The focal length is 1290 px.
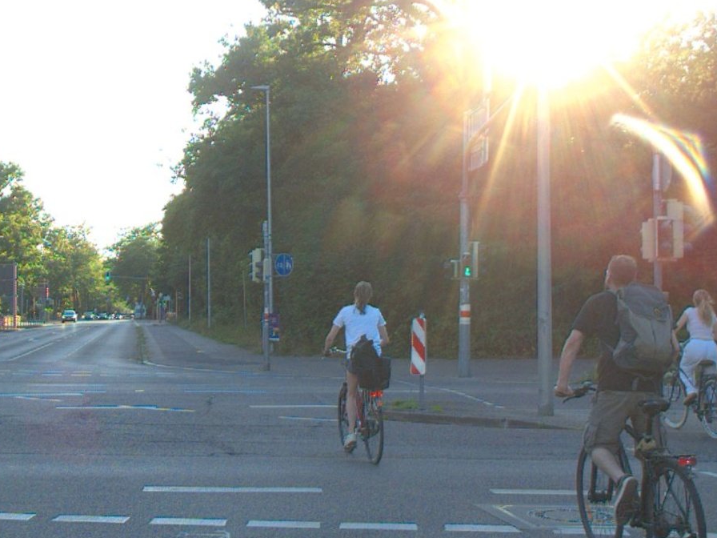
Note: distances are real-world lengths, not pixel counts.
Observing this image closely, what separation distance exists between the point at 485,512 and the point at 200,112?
40017 millimetres

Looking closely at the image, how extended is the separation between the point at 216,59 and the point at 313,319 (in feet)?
50.9

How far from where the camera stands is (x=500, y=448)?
14644mm

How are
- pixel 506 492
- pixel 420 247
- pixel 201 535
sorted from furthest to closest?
1. pixel 420 247
2. pixel 506 492
3. pixel 201 535

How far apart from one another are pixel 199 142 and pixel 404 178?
50.7ft

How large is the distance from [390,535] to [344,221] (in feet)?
107

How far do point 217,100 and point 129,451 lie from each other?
124 ft

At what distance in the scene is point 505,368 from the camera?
34.5 m

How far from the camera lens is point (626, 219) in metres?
38.7

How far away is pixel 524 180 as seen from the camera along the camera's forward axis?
3686cm

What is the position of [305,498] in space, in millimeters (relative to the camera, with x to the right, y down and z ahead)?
(-440, 1796, 10618)

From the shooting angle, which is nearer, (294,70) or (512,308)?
(512,308)

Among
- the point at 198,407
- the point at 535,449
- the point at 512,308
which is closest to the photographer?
the point at 535,449

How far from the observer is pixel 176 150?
47.1 m

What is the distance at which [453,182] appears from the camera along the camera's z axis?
40011 millimetres

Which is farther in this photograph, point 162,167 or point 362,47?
point 162,167

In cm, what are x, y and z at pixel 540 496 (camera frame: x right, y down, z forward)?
(150, 181, 1097)

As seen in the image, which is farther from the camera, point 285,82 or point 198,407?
point 285,82

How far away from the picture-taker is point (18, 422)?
54.9ft

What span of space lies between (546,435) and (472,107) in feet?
68.8

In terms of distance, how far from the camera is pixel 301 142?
47.6 metres

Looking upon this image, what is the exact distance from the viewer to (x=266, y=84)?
160 ft

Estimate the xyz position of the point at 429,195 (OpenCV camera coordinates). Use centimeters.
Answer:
(203, -203, 3810)
